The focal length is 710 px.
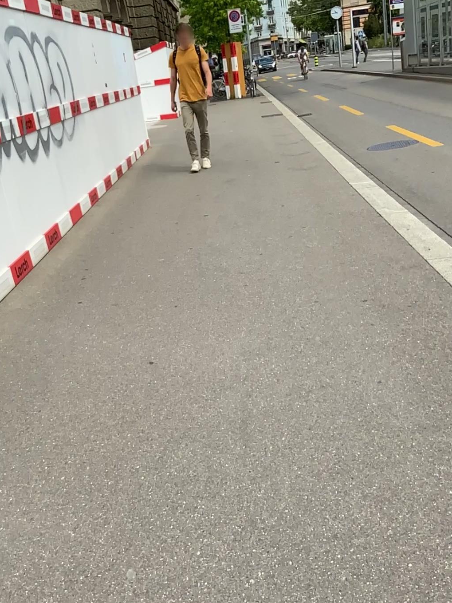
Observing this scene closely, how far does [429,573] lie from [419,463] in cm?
56

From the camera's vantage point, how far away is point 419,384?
300cm

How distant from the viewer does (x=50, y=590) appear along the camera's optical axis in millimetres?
2028

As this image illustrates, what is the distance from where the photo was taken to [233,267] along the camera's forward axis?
4.92 metres

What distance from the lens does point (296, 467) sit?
2506 millimetres

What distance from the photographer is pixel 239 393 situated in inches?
122

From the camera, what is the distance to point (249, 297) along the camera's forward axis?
4.31 m

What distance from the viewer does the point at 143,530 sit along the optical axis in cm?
225

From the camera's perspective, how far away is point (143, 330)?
3.96m

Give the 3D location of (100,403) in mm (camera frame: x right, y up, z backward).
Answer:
(-560, -456, -3145)

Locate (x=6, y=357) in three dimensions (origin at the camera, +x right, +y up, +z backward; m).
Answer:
(-1.18, -0.30, -3.82)

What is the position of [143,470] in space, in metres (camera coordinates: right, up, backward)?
(-0.30, -0.62, -2.59)

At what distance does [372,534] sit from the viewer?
2.11 meters

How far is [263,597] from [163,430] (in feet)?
3.45

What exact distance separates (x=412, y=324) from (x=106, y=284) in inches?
85.6
